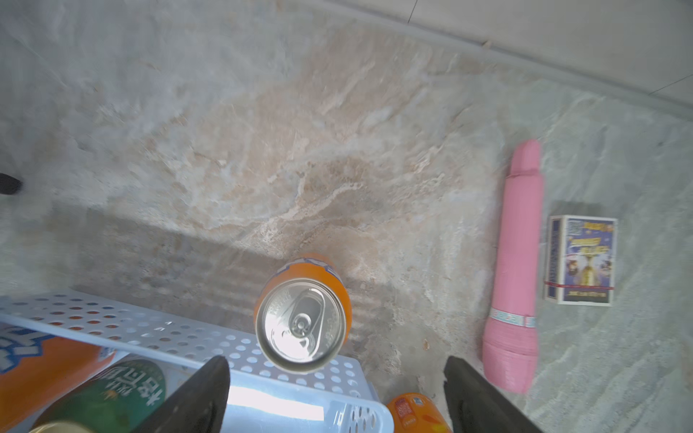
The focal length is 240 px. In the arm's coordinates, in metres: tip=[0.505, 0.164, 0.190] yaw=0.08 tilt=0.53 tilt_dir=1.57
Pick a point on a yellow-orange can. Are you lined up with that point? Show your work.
Yellow-orange can: at (301, 319)
Going straight down, the gripper lands at: (333, 321)
Error right in the image ≈ -0.019 m
Error up in the image ≈ 0.002 m
Image right, in the arm's axes = (cos(yaw), sin(yaw)) = (cos(0.08), sin(0.08)) = (0.997, 0.080)
Image up, in the arm's axes = (-sin(yaw), cos(yaw)) = (-0.080, 0.997)
Move = error right × image right + error up × image up = -0.019 × (0.997, 0.080) + 0.002 × (-0.080, 0.997) = (-0.019, 0.000) m
New position = tip + move = (0.505, 0.164) + (-0.019, 0.000) = (0.486, 0.164) m
Length of the move = √((-0.019)² + 0.000²) = 0.019 m
Lined up (within 0.02 m)? 0.019 < 0.02, so yes
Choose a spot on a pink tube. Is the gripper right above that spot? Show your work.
Pink tube: at (511, 346)
Going straight down, the gripper lands at: (333, 321)
Error right in the image ≈ 0.173 m
Error up in the image ≈ -0.045 m
Image right, in the arm's axes = (cos(yaw), sin(yaw)) = (cos(0.08), sin(0.08)) = (0.997, 0.080)
Image up, in the arm's axes = (-sin(yaw), cos(yaw)) = (-0.080, 0.997)
Move = error right × image right + error up × image up = 0.173 × (0.997, 0.080) + (-0.045) × (-0.080, 0.997) = (0.176, -0.031) m
New position = tip + move = (0.505, 0.164) + (0.176, -0.031) = (0.681, 0.133) m
Length of the move = √(0.176² + (-0.031)²) = 0.179 m
Lined up (within 0.02 m)? 0.179 ≥ 0.02, so no
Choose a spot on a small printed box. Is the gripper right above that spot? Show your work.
Small printed box: at (581, 254)
Going straight down, the gripper lands at: (333, 321)
Error right in the image ≈ 0.266 m
Error up in the image ≈ 0.036 m
Image right, in the arm's axes = (cos(yaw), sin(yaw)) = (cos(0.08), sin(0.08)) = (0.997, 0.080)
Image up, in the arm's axes = (-sin(yaw), cos(yaw)) = (-0.080, 0.997)
Move = error right × image right + error up × image up = 0.266 × (0.997, 0.080) + 0.036 × (-0.080, 0.997) = (0.262, 0.057) m
New position = tip + move = (0.505, 0.164) + (0.262, 0.057) = (0.767, 0.221) m
Length of the move = √(0.262² + 0.057²) = 0.268 m
Lined up (within 0.02 m)? 0.268 ≥ 0.02, so no
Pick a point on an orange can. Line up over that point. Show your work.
Orange can: at (417, 417)
Going straight down, the gripper lands at: (333, 321)
Error right in the image ≈ 0.083 m
Error up in the image ≈ -0.106 m
Image right, in the arm's axes = (cos(yaw), sin(yaw)) = (cos(0.08), sin(0.08)) = (0.997, 0.080)
Image up, in the arm's axes = (-sin(yaw), cos(yaw)) = (-0.080, 0.997)
Move = error right × image right + error up × image up = 0.083 × (0.997, 0.080) + (-0.106) × (-0.080, 0.997) = (0.091, -0.099) m
New position = tip + move = (0.505, 0.164) + (0.091, -0.099) = (0.596, 0.065) m
Length of the move = √(0.091² + (-0.099)²) = 0.134 m
Lined up to begin with (within 0.02 m)? 0.134 ≥ 0.02, so no
